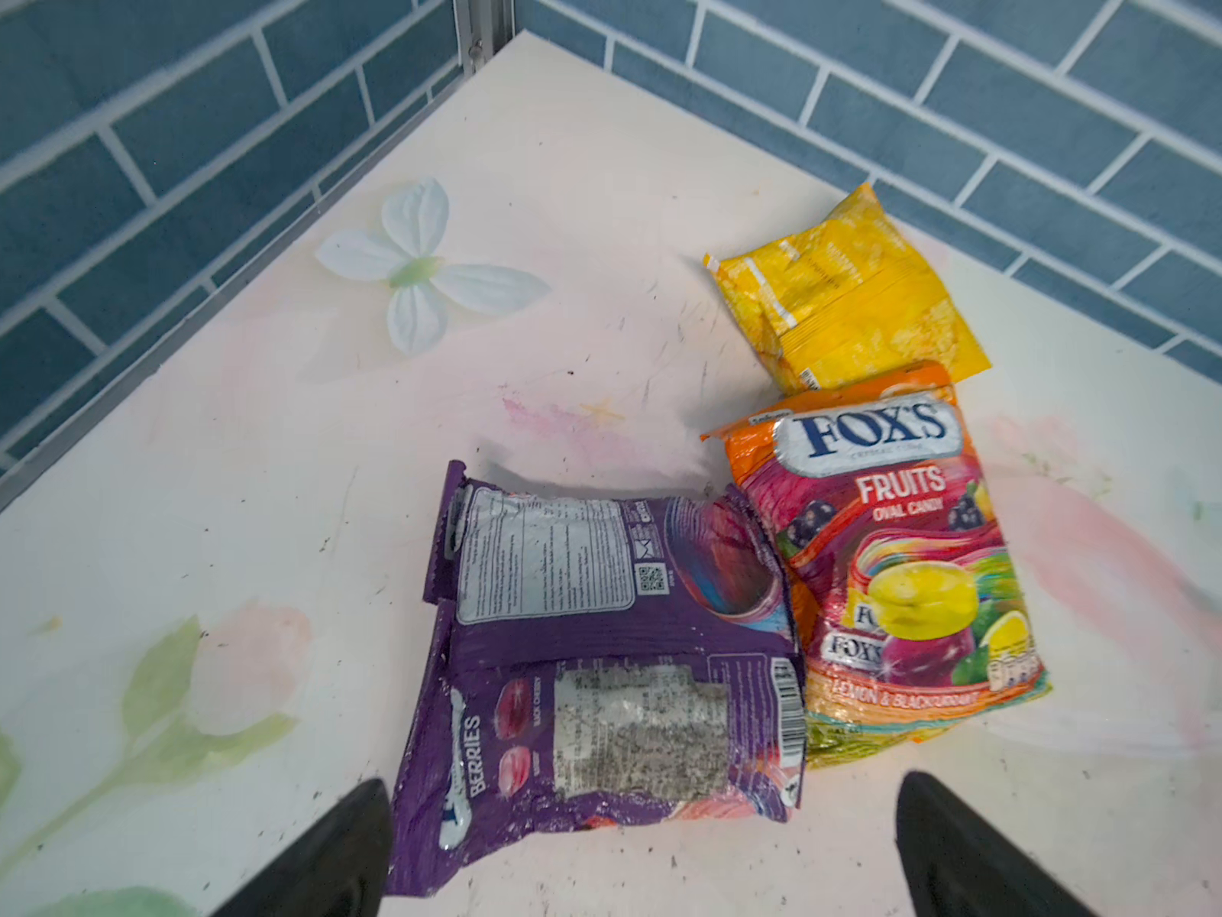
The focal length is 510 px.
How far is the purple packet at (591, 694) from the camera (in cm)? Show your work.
Actual size: about 12.6 cm
Opposite edges: (424, 678), (805, 715)
Apparent size = sqrt((805 - 424)^2 + (715 - 678)^2) = 383 px
Distance = focal length * actual size / apparent size = 510 * 12.6 / 383 = 16.8 cm
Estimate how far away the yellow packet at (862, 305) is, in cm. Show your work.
Actual size: about 10.6 cm
Opposite edges: (761, 360), (931, 268)
Apparent size = sqrt((931 - 761)^2 + (360 - 268)^2) = 193 px
Distance = focal length * actual size / apparent size = 510 * 10.6 / 193 = 28.0 cm
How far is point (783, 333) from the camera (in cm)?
27.5
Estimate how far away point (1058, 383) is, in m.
0.334
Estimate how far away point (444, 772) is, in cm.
15.5
